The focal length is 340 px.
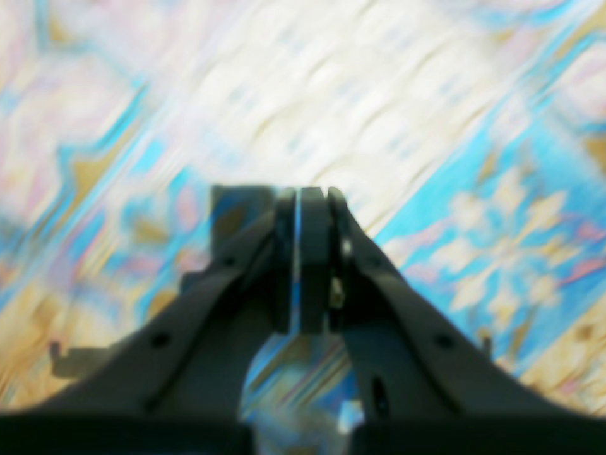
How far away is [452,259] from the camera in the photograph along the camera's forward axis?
0.131 meters

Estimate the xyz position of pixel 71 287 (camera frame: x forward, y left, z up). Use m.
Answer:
(0.129, 0.086, -0.022)

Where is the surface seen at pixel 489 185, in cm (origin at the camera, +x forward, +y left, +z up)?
(12.5, -6.9, 1.6)

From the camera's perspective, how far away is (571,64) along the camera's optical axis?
11.8cm

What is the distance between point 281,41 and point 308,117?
0.087 feet

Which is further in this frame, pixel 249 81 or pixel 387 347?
pixel 249 81

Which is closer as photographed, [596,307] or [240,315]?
[240,315]

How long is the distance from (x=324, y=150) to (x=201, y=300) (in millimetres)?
71

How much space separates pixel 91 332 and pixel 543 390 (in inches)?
7.28

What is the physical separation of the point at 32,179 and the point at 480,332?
0.587 feet

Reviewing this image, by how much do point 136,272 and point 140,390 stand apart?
85 millimetres

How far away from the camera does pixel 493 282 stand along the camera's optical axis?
13.3 centimetres

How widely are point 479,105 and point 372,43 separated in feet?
0.143

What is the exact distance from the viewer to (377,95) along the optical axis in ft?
0.392

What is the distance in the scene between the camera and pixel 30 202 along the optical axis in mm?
125

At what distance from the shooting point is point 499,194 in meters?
0.126

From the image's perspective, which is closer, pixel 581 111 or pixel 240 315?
pixel 240 315

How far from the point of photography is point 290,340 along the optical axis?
0.444ft

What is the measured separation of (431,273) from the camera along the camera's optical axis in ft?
0.432

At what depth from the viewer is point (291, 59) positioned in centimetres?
11.8

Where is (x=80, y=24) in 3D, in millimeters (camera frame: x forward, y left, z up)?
(117, 75, 68)
